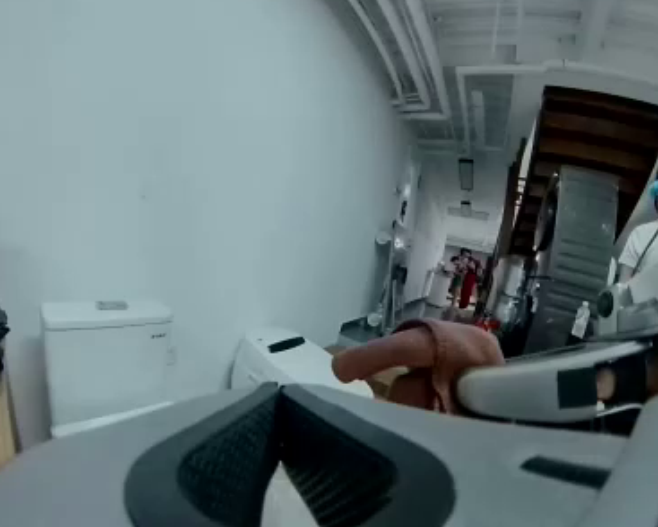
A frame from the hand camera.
Q1. the white box-shaped tank at (106,362) or the surface at (346,205) nearer to camera
A1. white box-shaped tank at (106,362)

Q2. How far does the surface at (153,341) lie from the point of view of this shot, in feet? Just the number.
A2. 2.1

Q3. Depth to the surface at (456,144), please. I need it in feet. Just the number.
A3. 10.3

